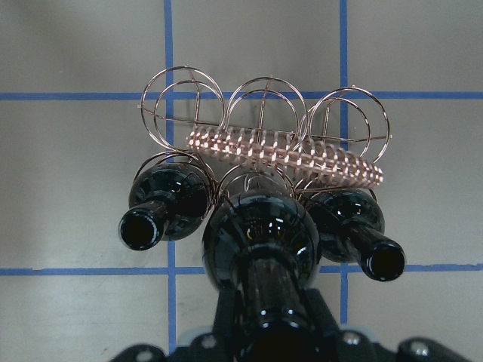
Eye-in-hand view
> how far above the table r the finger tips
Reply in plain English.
The fingertips are 31.6 centimetres off the table.
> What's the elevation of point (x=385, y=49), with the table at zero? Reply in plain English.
Point (x=385, y=49) is 0.0 centimetres above the table.
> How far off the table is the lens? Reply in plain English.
The camera is 47.3 centimetres above the table.
